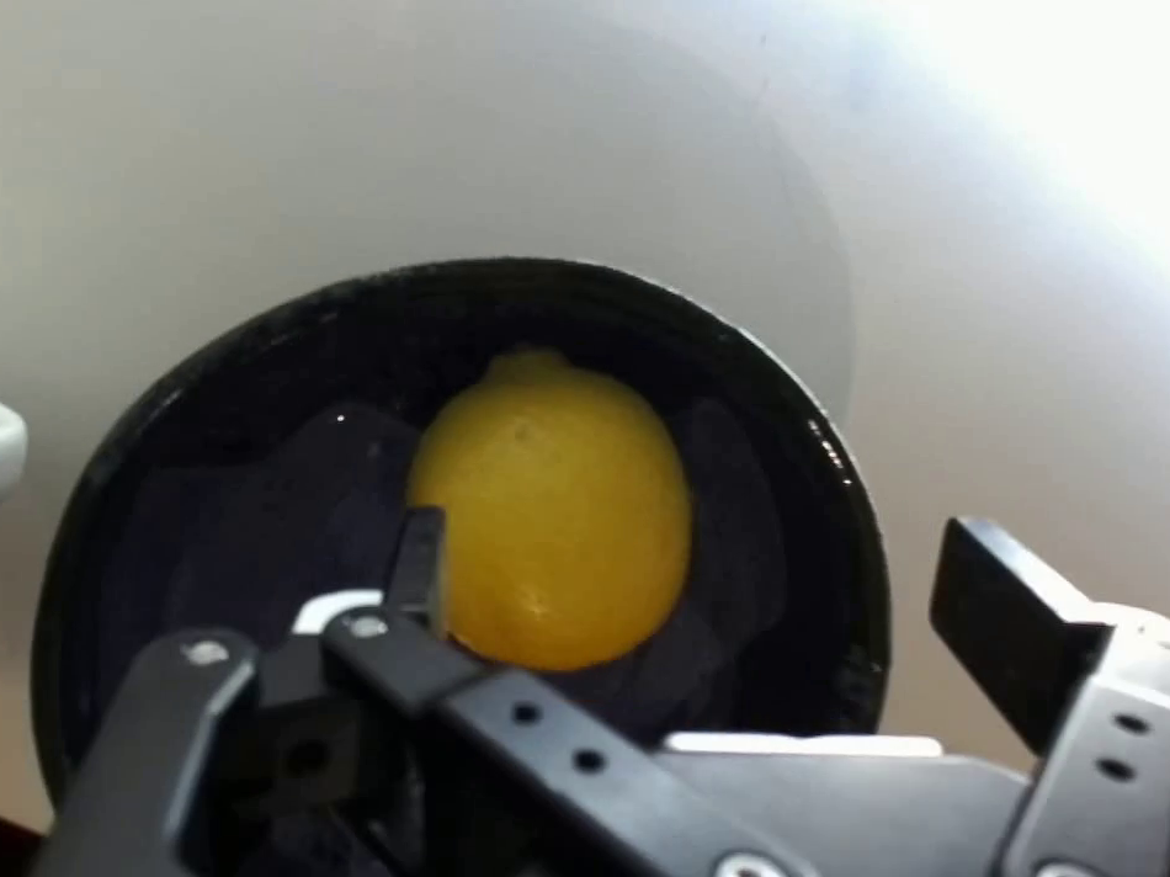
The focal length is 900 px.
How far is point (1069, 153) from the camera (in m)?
0.286
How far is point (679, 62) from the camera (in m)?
0.261
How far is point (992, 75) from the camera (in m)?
0.276
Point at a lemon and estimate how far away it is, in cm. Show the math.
Position in the image: (548, 466)
Edge pixels: (508, 354), (597, 661)
Apparent size = √((597 - 508)² + (661 - 354)²) = 320 px
True size ≈ 7.5 cm
Depth = focal length × true size / apparent size = 900 × 7.5 / 320 = 21.1 cm
